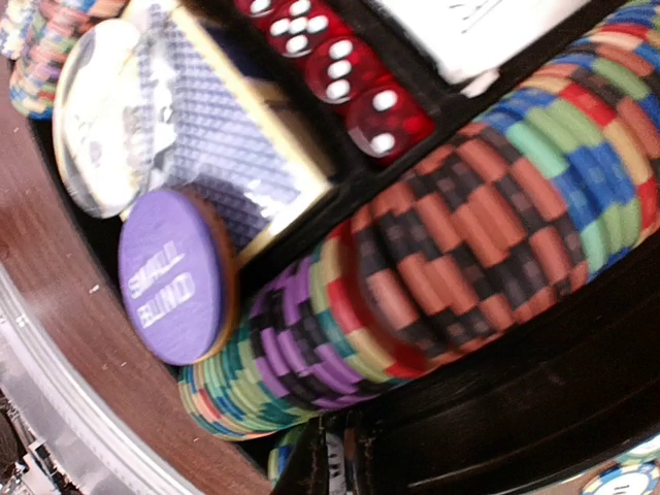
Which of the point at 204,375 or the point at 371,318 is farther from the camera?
the point at 204,375

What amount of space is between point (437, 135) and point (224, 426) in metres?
0.096

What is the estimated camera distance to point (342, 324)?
6.4cm

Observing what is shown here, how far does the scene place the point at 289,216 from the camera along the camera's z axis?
0.258ft

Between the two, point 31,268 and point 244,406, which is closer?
point 244,406

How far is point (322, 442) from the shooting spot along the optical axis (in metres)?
0.080

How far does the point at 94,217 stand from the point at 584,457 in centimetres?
16.9

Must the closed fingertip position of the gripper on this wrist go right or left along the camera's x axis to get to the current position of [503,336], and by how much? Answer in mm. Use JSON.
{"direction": "right", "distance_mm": 48}

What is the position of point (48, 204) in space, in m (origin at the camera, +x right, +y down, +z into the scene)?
(-0.183, -0.026, 0.171)

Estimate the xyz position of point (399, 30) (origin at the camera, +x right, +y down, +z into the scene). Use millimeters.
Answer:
(15, -49, 68)

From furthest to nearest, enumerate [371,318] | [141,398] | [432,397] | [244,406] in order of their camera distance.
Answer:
[141,398] → [432,397] → [244,406] → [371,318]

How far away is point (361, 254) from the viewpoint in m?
0.063

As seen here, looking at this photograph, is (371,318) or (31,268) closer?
(371,318)

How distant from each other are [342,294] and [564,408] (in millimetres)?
78

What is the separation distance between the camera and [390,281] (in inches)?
2.29

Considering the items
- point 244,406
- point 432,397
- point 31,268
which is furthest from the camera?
point 31,268

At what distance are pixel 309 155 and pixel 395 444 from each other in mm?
104

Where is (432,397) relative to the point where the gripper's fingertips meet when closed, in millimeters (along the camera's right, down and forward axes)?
(31, -4, 14)

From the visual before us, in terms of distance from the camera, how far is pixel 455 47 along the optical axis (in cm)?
5.6

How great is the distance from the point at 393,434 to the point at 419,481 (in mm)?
21

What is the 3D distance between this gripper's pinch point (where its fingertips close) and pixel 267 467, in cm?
3.3

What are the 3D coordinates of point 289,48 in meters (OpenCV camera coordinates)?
(-0.011, -0.047, 0.075)

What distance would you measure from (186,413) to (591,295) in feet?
0.654

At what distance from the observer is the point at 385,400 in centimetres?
11.2

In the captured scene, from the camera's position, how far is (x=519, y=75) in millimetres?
56

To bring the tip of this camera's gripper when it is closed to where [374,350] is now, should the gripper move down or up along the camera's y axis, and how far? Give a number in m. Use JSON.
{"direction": "up", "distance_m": 0.035}

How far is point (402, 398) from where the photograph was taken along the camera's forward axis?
0.110m
